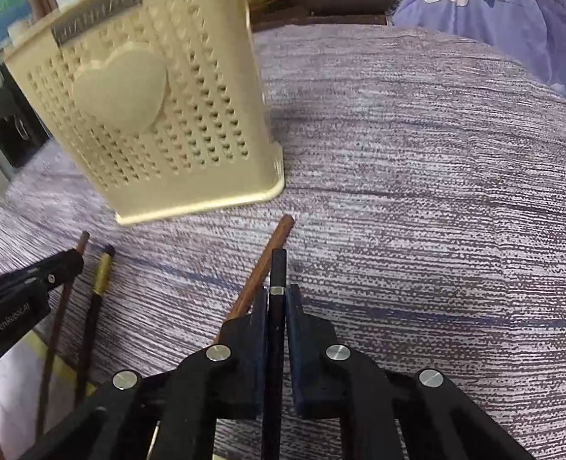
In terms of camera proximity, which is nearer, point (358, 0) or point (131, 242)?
point (131, 242)

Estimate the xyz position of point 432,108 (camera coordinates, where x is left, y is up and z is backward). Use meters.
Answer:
(-0.133, 0.105, -0.228)

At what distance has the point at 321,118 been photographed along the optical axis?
245 mm

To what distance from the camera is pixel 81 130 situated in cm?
14.2

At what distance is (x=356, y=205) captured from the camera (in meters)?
0.177

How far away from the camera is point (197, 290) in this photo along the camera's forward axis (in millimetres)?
162

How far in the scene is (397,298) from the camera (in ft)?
0.450

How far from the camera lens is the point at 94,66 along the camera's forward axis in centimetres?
11.2

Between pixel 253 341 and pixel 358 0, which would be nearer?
pixel 253 341

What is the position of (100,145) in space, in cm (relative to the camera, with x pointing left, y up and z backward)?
(11.0, 5.0, -15.4)

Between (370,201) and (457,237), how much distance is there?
0.186ft

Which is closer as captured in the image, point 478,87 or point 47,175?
point 478,87

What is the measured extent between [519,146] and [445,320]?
0.543 ft

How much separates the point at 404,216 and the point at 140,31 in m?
0.169

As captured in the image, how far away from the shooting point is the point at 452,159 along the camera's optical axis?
7.31 inches

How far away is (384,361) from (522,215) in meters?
0.126

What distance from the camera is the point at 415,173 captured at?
0.185 m
